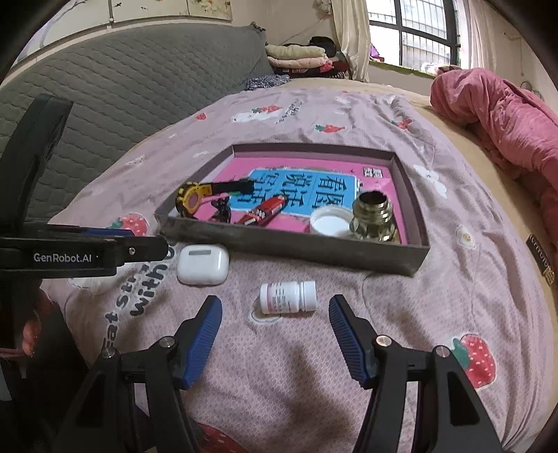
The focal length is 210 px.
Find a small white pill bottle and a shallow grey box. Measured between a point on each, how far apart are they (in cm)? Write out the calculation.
Small white pill bottle: pixel (288, 297), depth ≈ 16.8 cm
Shallow grey box: pixel (296, 249), depth ≈ 19.7 cm
Offset in the image plane ≈ 3.9 cm
Depth offset = 19.7 − 16.8 = 2.9 cm
Total distance = √(offset in the image plane² + depth offset²) = √(3.9² + 2.9²) = 4.9 cm
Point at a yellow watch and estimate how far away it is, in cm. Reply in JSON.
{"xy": [192, 199], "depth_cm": 26.0}
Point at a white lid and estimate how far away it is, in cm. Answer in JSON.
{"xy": [330, 220], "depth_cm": 22.2}
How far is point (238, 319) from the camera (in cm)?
18.0
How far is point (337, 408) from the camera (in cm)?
11.4
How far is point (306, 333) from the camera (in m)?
0.164
